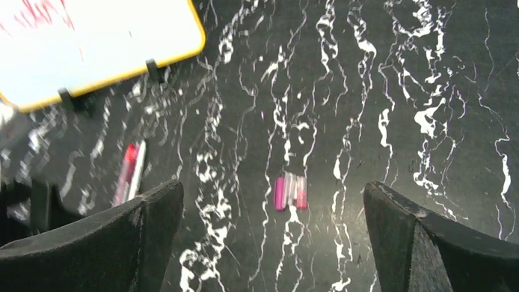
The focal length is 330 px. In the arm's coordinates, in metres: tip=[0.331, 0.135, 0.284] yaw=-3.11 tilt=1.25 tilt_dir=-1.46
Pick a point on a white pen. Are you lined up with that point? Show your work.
White pen: pixel (135, 183)
Spot straight below the gripper: (331, 240)
Gap right in the picture ≈ -0.270 m
Gap up in the picture ≈ 0.086 m
Picture right, in the arm's axes = (cos(yaw), sin(yaw)) = (cos(-3.11), sin(-3.11)) = (-1.000, -0.032)
Picture up, in the arm's axes = (-sin(yaw), cos(yaw)) = (0.032, -1.000)
Move = gap right · picture right + gap up · picture up = -0.270 · (-1.000, -0.032) + 0.086 · (0.032, -1.000) = (0.273, -0.077) m
New position = tip + move = (0.331, 0.135) + (0.273, -0.077) = (0.604, 0.058) m
Distance to move = √(0.273² + (-0.077)²) = 0.284 m
Lined up (within 0.02 m)? 0.284 ≥ 0.02, so no
